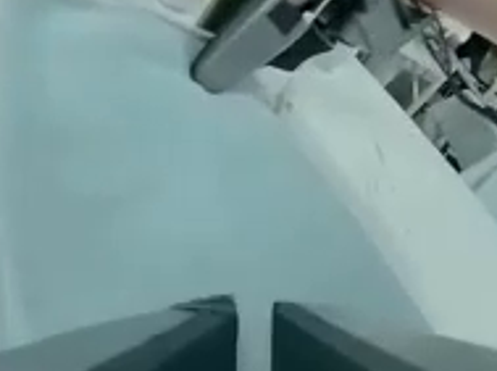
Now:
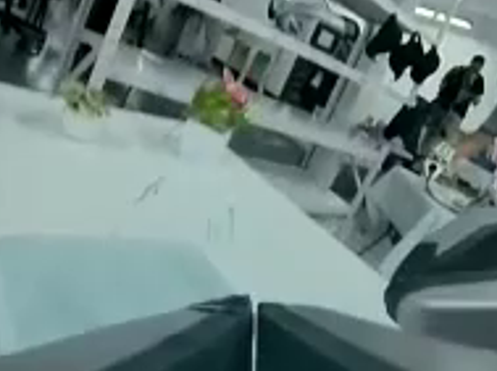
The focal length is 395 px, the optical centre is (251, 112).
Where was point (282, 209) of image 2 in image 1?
[417, 149]
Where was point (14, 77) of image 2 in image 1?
out of view
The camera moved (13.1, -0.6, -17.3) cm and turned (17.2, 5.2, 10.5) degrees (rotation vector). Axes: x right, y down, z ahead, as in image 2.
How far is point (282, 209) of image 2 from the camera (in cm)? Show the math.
In image 1: (417, 149)
Lens distortion: too large to triangulate
Depth by eye ≈ 62.9 cm
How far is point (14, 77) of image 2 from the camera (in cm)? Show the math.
In image 1: out of view, so can't triangulate
Depth by eye ≈ 189.5 cm
